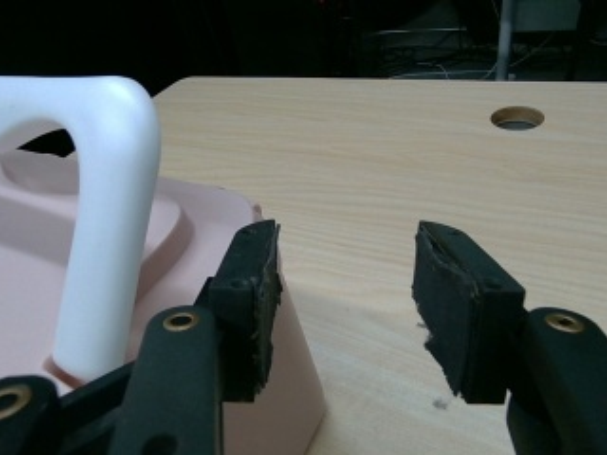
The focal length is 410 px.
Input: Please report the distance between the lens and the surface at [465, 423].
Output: That's 8.4 in.
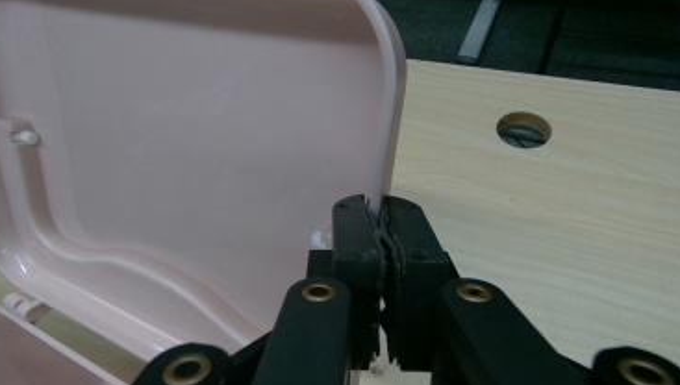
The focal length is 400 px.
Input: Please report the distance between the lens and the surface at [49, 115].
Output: That's 7.8 in.
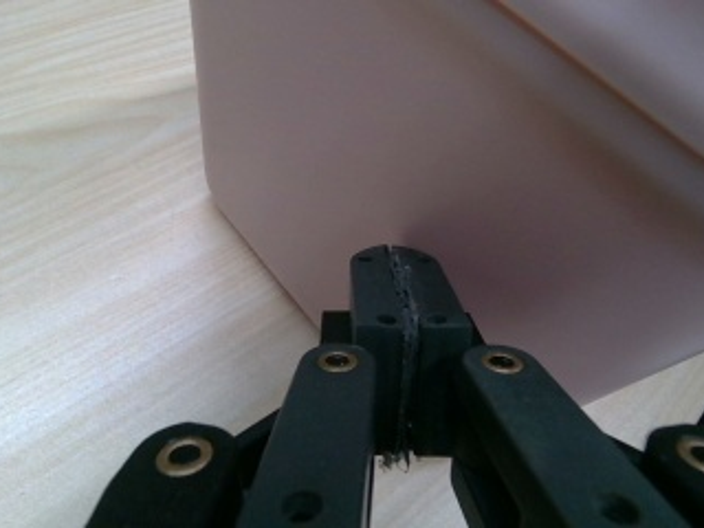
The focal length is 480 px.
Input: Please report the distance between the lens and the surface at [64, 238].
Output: That's 6.8 in.
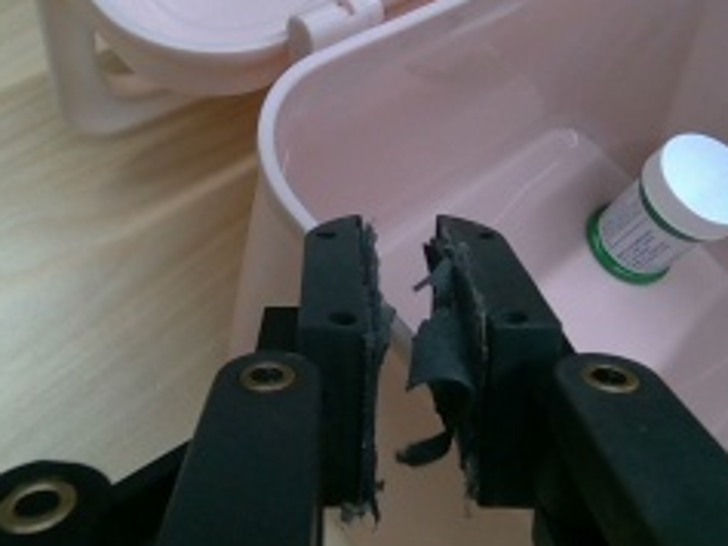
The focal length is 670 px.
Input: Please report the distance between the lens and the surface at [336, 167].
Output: That's 7.0 in.
